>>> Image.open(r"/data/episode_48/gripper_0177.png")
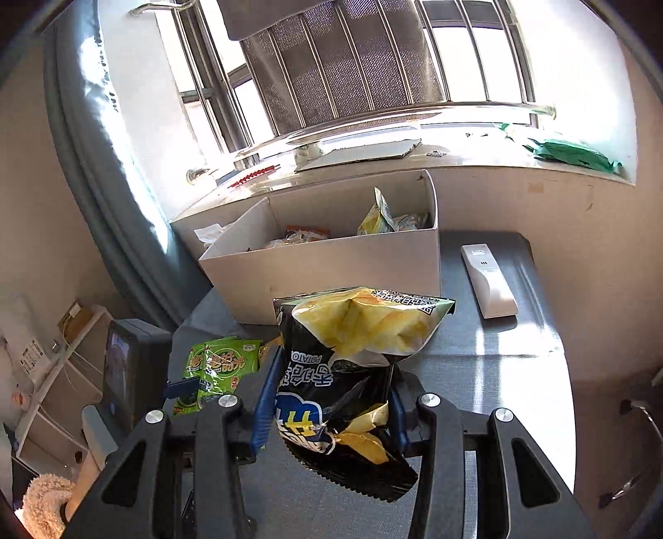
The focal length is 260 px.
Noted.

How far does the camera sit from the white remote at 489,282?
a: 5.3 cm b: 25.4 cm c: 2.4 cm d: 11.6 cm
b: 25.4 cm
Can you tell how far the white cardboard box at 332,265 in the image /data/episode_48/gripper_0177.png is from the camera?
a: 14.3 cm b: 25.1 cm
b: 25.1 cm
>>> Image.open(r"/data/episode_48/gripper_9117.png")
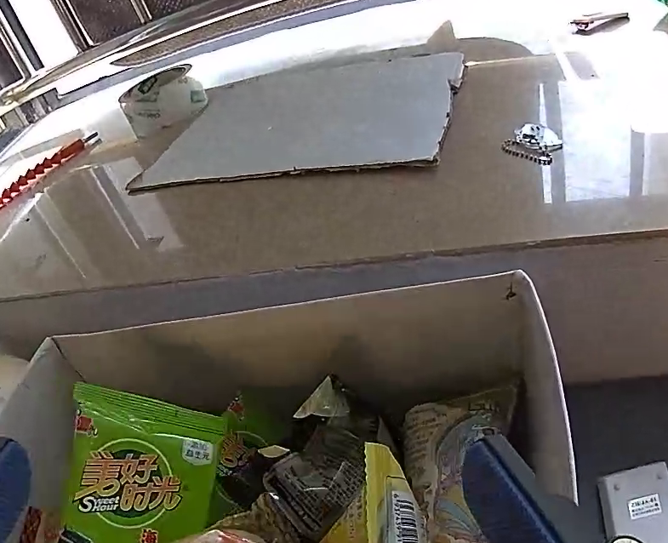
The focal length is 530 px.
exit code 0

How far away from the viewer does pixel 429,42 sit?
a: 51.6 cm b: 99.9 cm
a: 51.6 cm
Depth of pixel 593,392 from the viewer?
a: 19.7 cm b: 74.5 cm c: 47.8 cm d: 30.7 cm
d: 30.7 cm
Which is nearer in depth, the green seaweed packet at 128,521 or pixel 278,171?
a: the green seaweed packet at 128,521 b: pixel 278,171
a: the green seaweed packet at 128,521
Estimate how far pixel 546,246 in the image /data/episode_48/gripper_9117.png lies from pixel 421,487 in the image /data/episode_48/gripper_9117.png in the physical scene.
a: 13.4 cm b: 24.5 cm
a: 13.4 cm
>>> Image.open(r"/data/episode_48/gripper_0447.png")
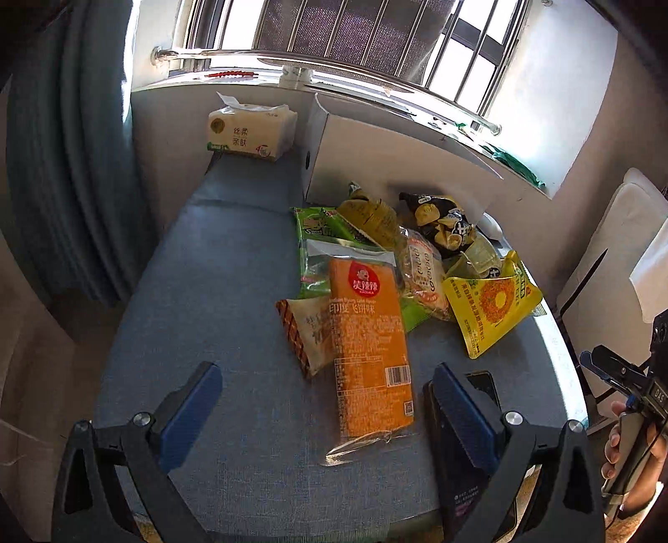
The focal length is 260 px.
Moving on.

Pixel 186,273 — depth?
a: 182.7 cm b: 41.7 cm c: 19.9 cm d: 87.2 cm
c: 19.9 cm
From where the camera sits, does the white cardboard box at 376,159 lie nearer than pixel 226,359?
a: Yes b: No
b: No
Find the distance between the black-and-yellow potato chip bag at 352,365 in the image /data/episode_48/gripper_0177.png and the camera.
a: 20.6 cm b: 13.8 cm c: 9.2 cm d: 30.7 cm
c: 9.2 cm
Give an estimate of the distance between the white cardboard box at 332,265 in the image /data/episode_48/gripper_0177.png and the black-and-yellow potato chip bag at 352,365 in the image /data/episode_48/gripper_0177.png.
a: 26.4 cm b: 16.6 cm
b: 16.6 cm
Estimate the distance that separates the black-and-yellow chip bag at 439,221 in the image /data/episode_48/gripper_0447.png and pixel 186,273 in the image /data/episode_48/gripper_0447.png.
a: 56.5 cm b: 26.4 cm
b: 26.4 cm
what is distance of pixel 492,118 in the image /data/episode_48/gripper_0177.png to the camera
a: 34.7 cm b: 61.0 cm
b: 61.0 cm
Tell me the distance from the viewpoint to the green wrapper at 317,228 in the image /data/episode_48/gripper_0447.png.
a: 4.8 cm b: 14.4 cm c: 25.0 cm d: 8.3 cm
c: 25.0 cm
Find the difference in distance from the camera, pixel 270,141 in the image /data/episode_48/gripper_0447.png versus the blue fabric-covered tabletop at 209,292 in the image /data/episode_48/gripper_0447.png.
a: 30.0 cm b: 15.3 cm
b: 15.3 cm
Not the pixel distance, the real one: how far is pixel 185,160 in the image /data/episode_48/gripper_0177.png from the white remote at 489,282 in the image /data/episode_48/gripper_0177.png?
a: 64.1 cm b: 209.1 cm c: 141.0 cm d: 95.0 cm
d: 95.0 cm
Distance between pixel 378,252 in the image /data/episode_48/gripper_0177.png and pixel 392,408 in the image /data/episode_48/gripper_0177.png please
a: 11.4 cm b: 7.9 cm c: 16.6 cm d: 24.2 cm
c: 16.6 cm
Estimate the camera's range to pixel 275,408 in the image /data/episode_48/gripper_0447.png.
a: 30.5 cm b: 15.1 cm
b: 15.1 cm
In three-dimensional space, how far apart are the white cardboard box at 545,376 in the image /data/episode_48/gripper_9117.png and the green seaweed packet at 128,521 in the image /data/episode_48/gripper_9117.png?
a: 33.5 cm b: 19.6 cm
b: 19.6 cm
